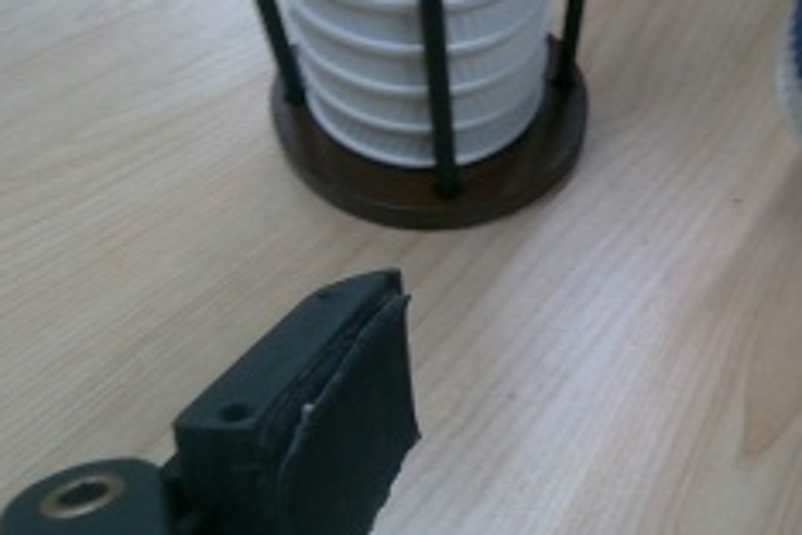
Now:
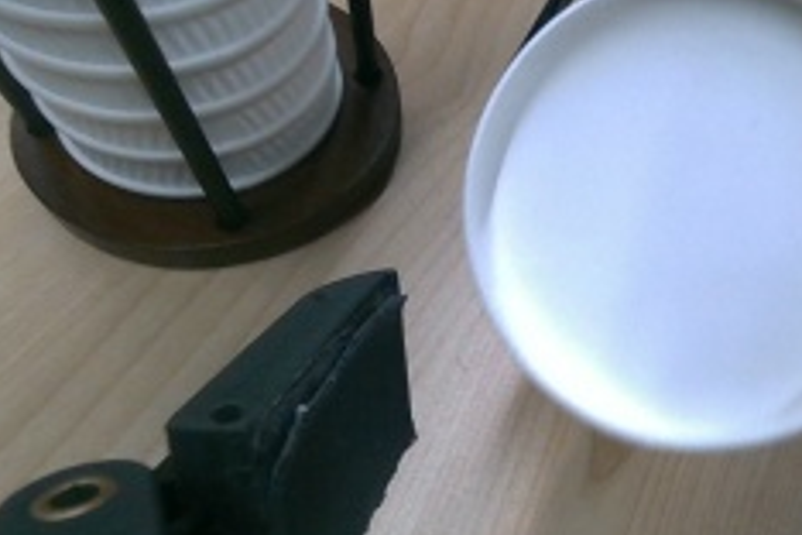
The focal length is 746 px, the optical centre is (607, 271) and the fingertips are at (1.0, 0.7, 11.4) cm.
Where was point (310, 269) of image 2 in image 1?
[503, 242]
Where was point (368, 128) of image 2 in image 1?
[561, 127]
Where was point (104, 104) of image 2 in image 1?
[373, 77]
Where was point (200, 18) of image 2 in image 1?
[471, 11]
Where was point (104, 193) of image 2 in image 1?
[343, 155]
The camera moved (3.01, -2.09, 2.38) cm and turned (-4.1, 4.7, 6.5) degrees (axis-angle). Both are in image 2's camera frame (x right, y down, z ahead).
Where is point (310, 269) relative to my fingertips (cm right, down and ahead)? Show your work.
Same point in image 1: (503, 242)
Lens distortion: small
Without the rotation = (503, 242) rotated by (4.1, -4.7, -6.5) degrees = (433, 203)
Parallax in x = 433 - 310 = 123 px
Pixels from centre = 433 - 607 = -174 px
Depth = (focal length * move right - pixels from centre * move ahead) / parallax = (746 * 3.01 - (-174) * 2.38) / 123 = (2245.46 - (-414.12)) / 123 = 2659.58 / 123 = 21.6 cm
Right of the camera = (x - centre x) * depth / focal length = (310 - 607) * 21.6 / 746 = -8.6 cm
Down from the camera = (y - centre y) * depth / focal length = (269 - 271) * 21.6 / 746 = -0.1 cm
Offset = (right, down, depth) - fingertips = (-8.6, -0.1, 21.6) - (1.0, 0.7, 11.4) = (-9.6, -0.8, 10.2) cm
Would the fingertips close on that exact spot? no
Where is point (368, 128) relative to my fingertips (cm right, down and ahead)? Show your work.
Same point in image 1: (561, 127)
Lens distortion: small
Without the rotation = (561, 127) rotated by (4.1, -4.7, -6.5) degrees = (478, 79)
Parallax in x = 478 - 368 = 110 px
Pixels from centre = 478 - 607 = -129 px
Depth = (focal length * move right - pixels from centre * move ahead) / parallax = (746 * 3.01 - (-129) * 2.38) / 110 = (2245.46 - (-307.02)) / 110 = 2552.48 / 110 = 23.2 cm
Right of the camera = (x - centre x) * depth / focal length = (368 - 607) * 23.2 / 746 = -7.4 cm
Down from the camera = (y - centre y) * depth / focal length = (128 - 271) * 23.2 / 746 = -4.4 cm
Offset = (right, down, depth) - fingertips = (-7.4, -4.4, 23.2) - (1.0, 0.7, 11.4) = (-8.4, -5.1, 11.8) cm
Would the fingertips close on that exact spot? no
